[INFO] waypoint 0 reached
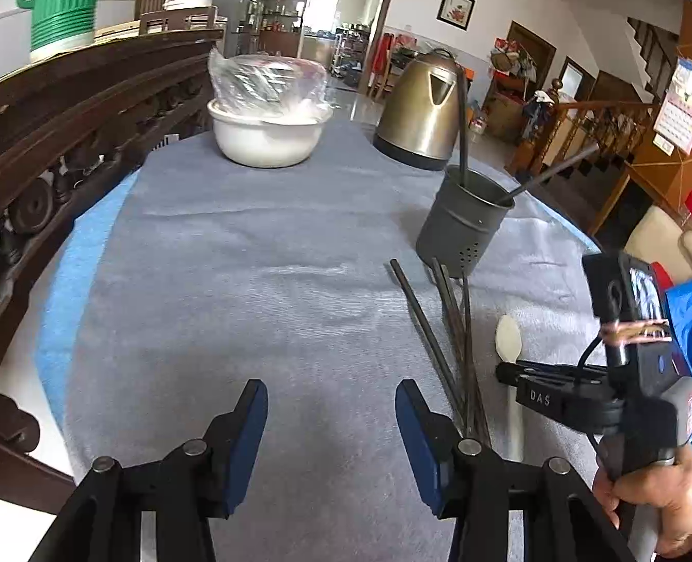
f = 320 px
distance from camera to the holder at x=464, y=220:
28.6 centimeters.
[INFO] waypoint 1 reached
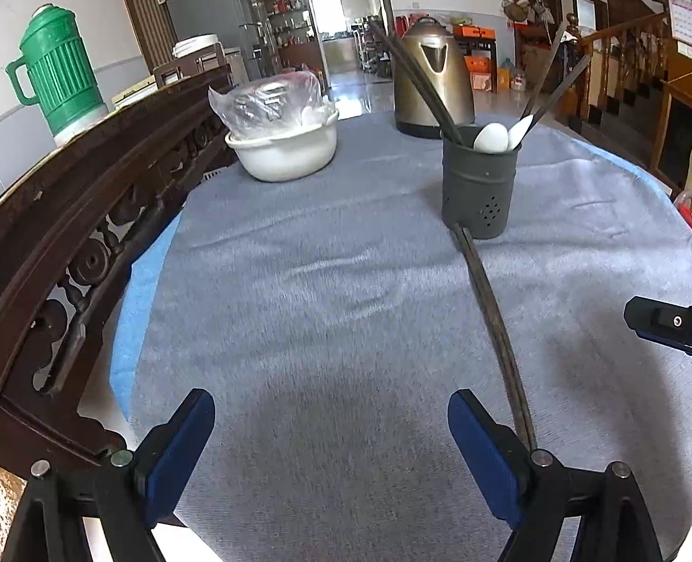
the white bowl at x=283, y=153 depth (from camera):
41.1 centimeters.
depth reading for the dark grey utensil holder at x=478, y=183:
26.3 centimeters.
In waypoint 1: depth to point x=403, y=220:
34.5 centimeters.
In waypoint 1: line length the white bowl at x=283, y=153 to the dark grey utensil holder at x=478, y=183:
26.9 centimeters.
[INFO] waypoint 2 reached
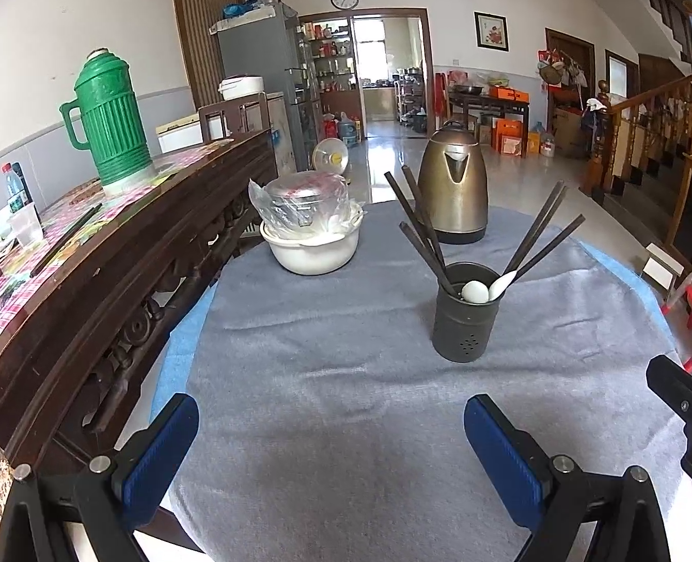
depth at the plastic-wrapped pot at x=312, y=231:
48.5 centimeters.
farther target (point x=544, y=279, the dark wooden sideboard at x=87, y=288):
Point x=544, y=279.
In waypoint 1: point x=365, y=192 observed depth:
39.8 centimeters.
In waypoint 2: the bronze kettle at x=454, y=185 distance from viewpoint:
53.8 centimeters.
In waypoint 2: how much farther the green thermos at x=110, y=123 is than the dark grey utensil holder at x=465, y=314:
10.5 centimeters.
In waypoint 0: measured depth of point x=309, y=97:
36.3 centimeters.
